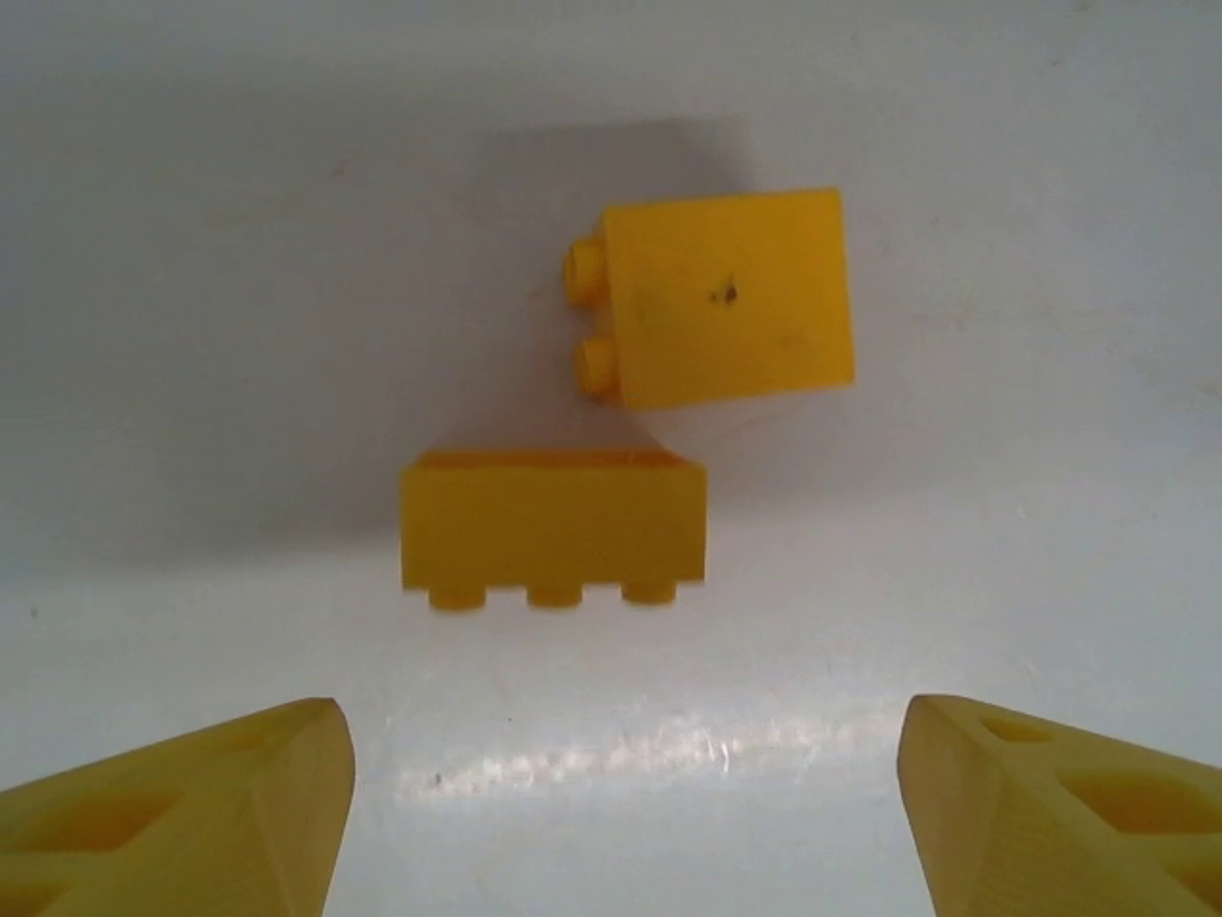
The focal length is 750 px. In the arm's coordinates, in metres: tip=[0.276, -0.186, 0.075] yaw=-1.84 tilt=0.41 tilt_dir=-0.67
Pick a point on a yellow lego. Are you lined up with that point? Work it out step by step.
Yellow lego: at (718, 297)
Spot straight below the gripper: (574, 611)
Error right in the picture ≈ 0.020 m
Error up in the picture ≈ 0.058 m
Picture right, in the arm's axes = (cos(yaw), sin(yaw)) = (cos(-1.84), sin(-1.84)) = (-0.266, -0.964)
Picture up, in the arm's axes = (-sin(yaw), cos(yaw)) = (0.964, -0.266)
Move = error right × picture right + error up × picture up = 0.020 × (-0.266, -0.964) + 0.058 × (0.964, -0.266) = (0.051, -0.035) m
Target = tip + move = (0.276, -0.186) + (0.051, -0.035) = (0.327, -0.221) m
Distance to move = √(0.051² + (-0.035)²) = 0.062 m
Lined up (within 0.02 m)? 0.062 ≥ 0.02, so no
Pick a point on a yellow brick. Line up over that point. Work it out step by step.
Yellow brick: at (548, 524)
Spot straight below the gripper: (574, 611)
Error right in the picture ≈ -0.006 m
Error up in the picture ≈ 0.023 m
Picture right, in the arm's axes = (cos(yaw), sin(yaw)) = (cos(-1.84), sin(-1.84)) = (-0.266, -0.964)
Picture up, in the arm's axes = (-sin(yaw), cos(yaw)) = (0.964, -0.266)
Move = error right × picture right + error up × picture up = -0.006 × (-0.266, -0.964) + 0.023 × (0.964, -0.266) = (0.024, 0.000) m
Target = tip + move = (0.276, -0.186) + (0.024, 0.000) = (0.300, -0.186) m
Distance to move = √(0.024² + 0.000²) = 0.024 m
Already lined up (within 0.02 m)? 0.024 ≥ 0.02, so no
